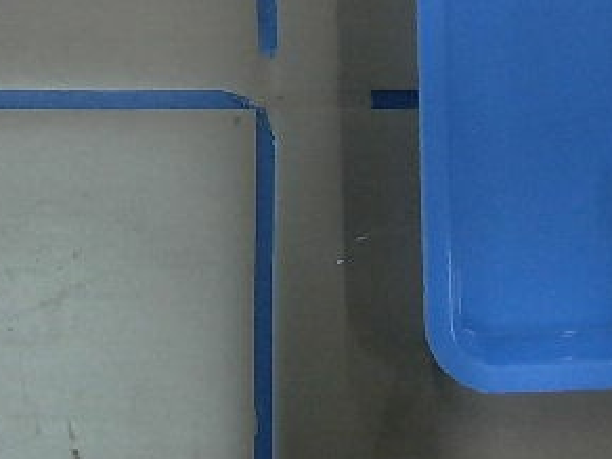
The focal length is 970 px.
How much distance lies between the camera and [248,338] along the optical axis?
53.2 centimetres

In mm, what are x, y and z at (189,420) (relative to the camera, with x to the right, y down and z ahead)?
(-64, 105, 533)

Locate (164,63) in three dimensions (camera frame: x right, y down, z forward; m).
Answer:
(-0.075, -0.089, 0.513)

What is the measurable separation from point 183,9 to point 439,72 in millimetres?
138

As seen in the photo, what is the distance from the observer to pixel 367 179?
52.9 centimetres

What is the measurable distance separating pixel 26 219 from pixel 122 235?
0.173 feet

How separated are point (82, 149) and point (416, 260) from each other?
190mm

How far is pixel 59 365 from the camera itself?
0.523m

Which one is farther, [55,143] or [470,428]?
[470,428]

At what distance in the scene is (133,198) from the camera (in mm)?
518

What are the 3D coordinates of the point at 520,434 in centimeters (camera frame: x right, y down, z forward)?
(11.7, 11.3, 55.2)

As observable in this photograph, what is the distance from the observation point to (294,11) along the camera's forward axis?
0.516 m

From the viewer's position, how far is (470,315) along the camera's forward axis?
0.540 metres

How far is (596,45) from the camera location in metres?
0.531

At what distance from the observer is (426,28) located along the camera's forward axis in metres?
0.491

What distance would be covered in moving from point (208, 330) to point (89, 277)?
0.233 feet

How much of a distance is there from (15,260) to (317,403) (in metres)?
0.182

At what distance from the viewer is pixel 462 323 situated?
0.538 meters

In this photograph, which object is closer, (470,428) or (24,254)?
(24,254)

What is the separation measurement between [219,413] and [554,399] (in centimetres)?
18.4
